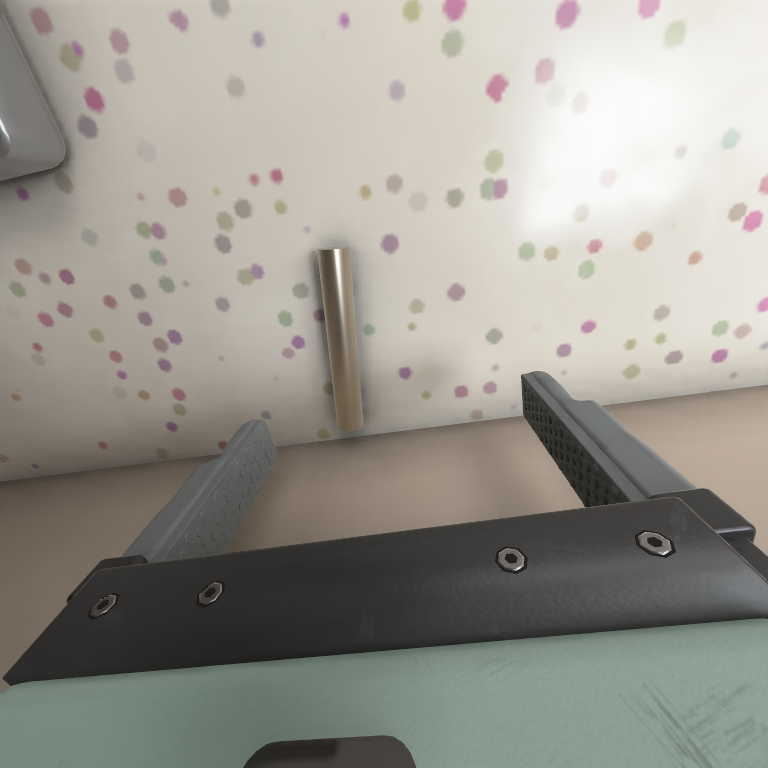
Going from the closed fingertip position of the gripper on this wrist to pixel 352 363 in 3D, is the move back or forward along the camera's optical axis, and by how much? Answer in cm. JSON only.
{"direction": "forward", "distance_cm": 3.5}

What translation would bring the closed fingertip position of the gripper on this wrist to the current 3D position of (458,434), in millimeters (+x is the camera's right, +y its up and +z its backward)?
(41, -16, -54)

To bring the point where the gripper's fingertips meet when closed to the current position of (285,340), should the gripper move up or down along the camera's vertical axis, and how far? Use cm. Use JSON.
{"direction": "up", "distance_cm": 3.9}

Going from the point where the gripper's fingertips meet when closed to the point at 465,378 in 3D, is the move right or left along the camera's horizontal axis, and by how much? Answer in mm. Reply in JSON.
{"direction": "right", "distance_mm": 44}

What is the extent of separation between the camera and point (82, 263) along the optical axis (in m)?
0.184

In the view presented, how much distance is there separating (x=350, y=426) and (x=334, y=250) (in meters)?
0.096

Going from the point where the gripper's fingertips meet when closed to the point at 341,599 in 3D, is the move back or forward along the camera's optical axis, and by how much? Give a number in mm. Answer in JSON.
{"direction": "back", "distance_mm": 98}

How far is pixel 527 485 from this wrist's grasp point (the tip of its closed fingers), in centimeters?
7.2

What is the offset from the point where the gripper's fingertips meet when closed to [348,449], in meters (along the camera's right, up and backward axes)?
(-0.025, -0.026, -0.061)

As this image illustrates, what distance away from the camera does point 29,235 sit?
179 millimetres

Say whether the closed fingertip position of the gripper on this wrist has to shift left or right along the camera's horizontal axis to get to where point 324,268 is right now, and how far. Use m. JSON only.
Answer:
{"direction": "left", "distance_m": 0.032}

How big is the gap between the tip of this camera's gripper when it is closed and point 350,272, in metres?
0.074

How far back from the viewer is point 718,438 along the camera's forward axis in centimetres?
16.6

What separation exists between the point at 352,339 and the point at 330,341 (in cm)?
1.2

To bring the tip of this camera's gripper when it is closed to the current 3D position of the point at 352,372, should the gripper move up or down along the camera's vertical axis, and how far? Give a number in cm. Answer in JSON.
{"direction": "up", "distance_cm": 2.1}

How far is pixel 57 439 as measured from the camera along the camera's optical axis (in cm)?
23.6

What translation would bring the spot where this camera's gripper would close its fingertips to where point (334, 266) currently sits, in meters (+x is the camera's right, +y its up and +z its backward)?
(-0.027, 0.070, -0.012)

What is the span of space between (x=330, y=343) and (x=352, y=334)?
13 millimetres

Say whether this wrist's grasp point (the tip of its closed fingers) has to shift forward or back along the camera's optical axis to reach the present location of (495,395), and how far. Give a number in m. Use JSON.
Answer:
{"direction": "forward", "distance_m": 0.055}

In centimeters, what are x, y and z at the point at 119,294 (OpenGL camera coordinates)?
(-14.5, 4.9, -19.1)
